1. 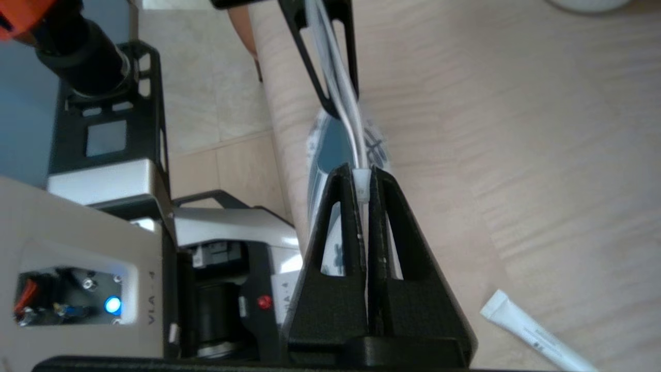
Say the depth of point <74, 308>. The distance between the camera and point <74, 308> comes out to 40 cm.
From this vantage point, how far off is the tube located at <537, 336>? The picture puts the tube located at <537, 336> at a depth of 19 cm.
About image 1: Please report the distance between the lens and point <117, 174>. The camera sees point <117, 174> at a depth of 45 cm.
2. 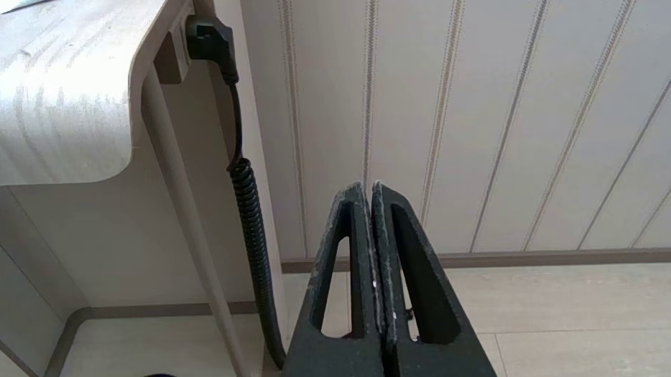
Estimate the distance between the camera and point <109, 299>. Looking through the camera, point <109, 299> is about 106 cm away.
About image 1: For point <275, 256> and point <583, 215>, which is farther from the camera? Given point <275, 256> and point <583, 215>, the farther one from the lens is point <275, 256>.
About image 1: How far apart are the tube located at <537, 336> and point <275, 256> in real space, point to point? Going straight from the tube located at <537, 336> to point <275, 256> covers 66 cm.
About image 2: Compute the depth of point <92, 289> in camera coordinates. Point <92, 289> appears at a camera distance of 103 cm.
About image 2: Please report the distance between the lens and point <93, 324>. Point <93, 324> has a depth from the camera of 107 cm.
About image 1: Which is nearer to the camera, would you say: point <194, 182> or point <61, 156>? Between point <194, 182> and point <61, 156>, the one closer to the camera is point <61, 156>.
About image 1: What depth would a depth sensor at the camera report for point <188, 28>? Looking through the camera, point <188, 28> is about 159 cm away.
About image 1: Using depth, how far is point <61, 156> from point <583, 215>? The Euclidean distance from point <61, 156> to point <583, 215> measures 62 cm.
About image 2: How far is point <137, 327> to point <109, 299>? The distance from point <137, 327> to point <109, 299> is 10 cm.
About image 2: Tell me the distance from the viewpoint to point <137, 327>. By my estimate, point <137, 327> is 106 cm from the camera.
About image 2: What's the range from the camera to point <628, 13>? Seen from the camera, point <628, 13> lies at a depth of 71 cm.
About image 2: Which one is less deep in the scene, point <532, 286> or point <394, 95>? For point <532, 286> versus point <394, 95>, closer to the camera is point <394, 95>.
